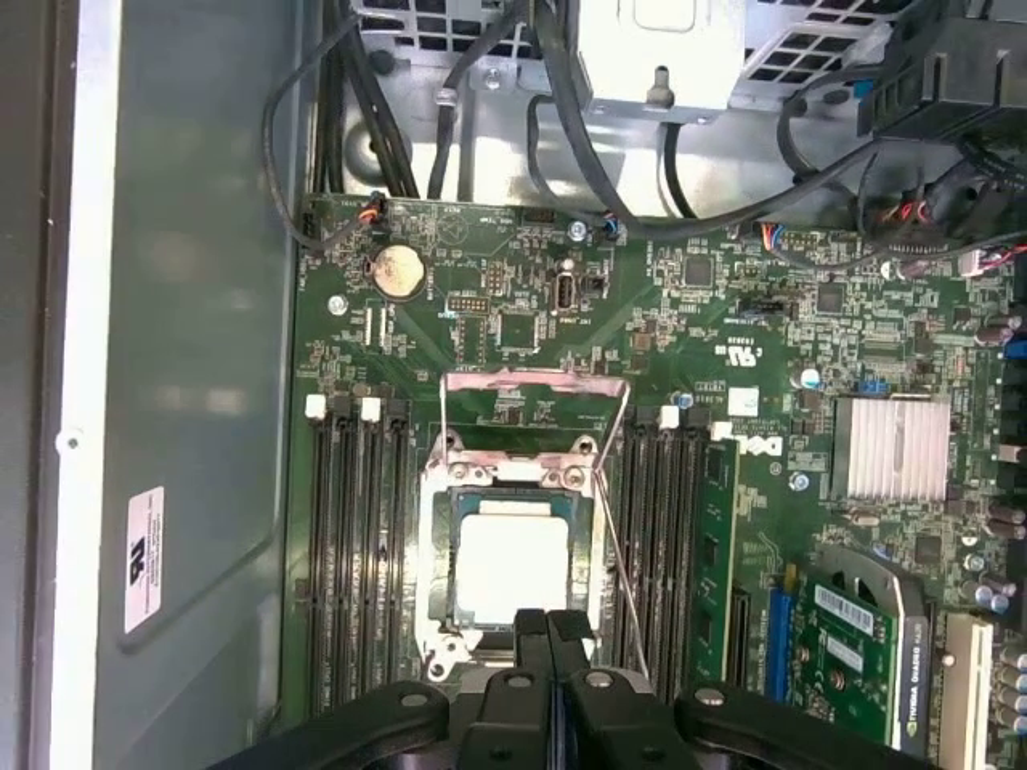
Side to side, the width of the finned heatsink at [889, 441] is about 0.046 m.
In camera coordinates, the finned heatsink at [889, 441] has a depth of 0.263 m.
